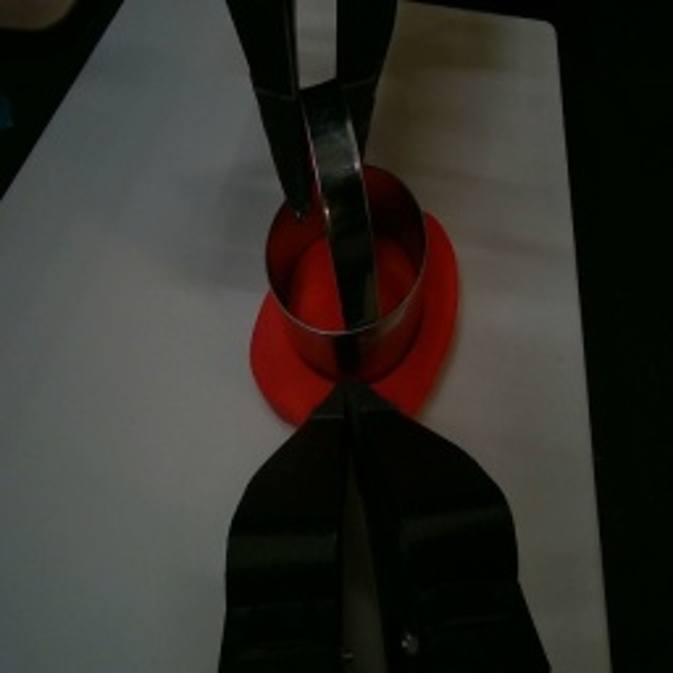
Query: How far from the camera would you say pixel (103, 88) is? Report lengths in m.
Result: 0.223 metres
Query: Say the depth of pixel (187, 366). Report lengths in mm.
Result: 160 millimetres
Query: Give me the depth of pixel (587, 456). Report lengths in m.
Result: 0.143 metres
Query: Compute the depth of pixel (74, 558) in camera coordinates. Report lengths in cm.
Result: 13.5 centimetres
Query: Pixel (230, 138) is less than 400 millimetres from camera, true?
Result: yes
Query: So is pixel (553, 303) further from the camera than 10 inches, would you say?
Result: no
